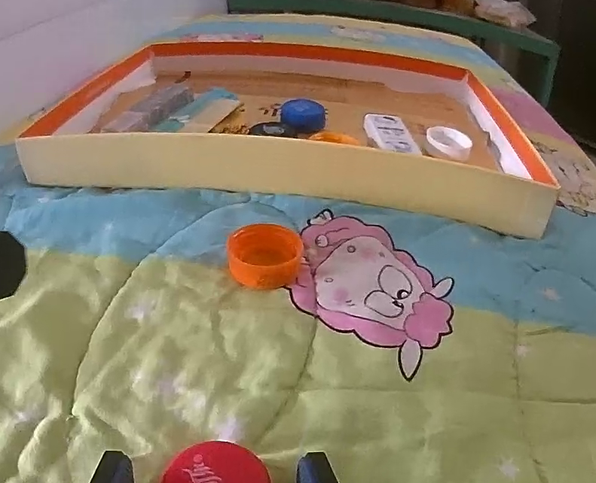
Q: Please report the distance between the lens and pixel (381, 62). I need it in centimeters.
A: 40.1 cm.
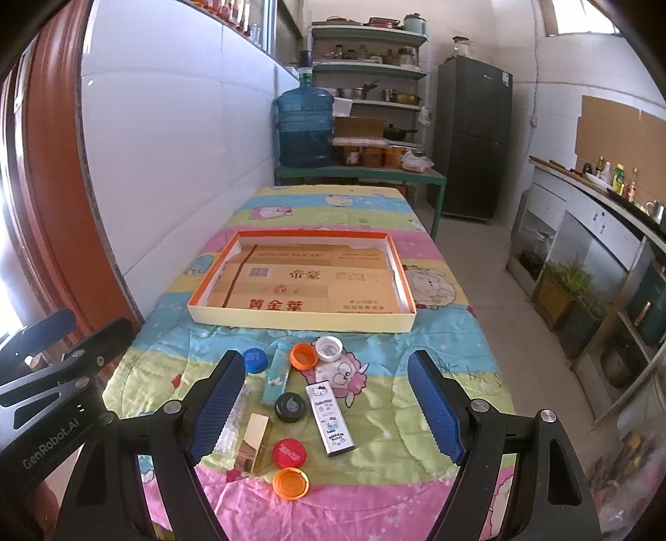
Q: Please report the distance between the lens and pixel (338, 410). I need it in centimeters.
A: 22.5 cm.
